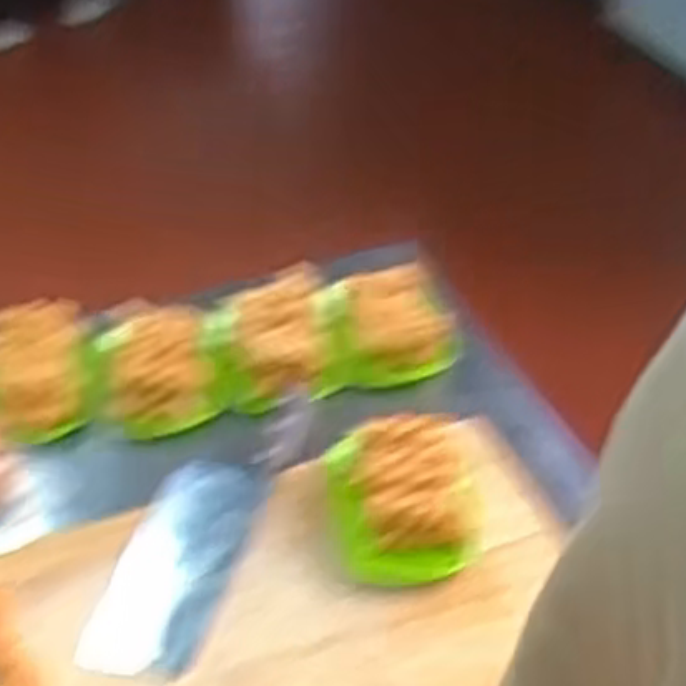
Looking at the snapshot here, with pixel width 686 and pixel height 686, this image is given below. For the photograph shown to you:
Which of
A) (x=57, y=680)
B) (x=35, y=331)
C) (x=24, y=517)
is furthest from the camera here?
(x=35, y=331)

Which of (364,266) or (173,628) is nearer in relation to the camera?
(173,628)

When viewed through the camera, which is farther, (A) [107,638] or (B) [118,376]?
(B) [118,376]

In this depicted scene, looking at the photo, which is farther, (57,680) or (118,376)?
(118,376)

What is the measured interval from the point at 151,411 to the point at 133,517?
125 millimetres

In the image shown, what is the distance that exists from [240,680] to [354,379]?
378mm

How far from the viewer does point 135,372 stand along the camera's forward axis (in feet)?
3.812

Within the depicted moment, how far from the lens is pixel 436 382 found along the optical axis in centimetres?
120.8

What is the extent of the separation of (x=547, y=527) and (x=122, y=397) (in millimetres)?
409

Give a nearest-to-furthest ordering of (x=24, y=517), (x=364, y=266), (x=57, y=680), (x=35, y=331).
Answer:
(x=57, y=680), (x=24, y=517), (x=35, y=331), (x=364, y=266)

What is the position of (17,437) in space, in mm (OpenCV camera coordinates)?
(-309, 90, 1150)

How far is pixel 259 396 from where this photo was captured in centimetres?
119.7

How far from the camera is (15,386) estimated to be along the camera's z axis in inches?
45.39

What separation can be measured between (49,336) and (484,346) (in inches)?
17.12

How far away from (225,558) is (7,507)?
19.8 cm

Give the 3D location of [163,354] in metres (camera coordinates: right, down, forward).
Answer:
(-0.173, 0.011, 1.171)

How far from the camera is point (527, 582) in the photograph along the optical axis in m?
0.999

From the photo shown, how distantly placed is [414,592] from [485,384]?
0.296 meters

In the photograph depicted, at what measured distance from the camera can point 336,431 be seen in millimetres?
1139

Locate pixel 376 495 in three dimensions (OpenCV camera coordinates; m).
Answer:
(0.027, 0.125, 1.009)

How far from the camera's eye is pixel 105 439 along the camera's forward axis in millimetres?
1142

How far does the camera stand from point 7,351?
1209mm

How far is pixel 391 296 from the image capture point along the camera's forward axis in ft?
4.174
